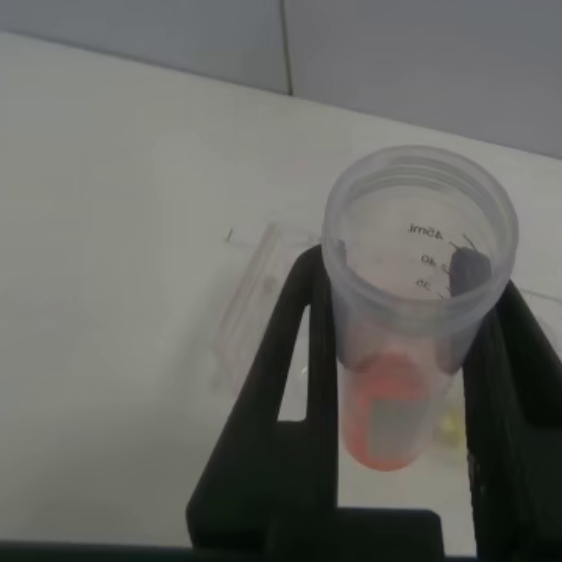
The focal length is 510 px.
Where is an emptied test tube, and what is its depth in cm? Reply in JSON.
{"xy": [422, 219], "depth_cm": 11.7}
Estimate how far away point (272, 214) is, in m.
0.370
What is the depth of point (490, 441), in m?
0.084
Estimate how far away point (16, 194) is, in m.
0.379
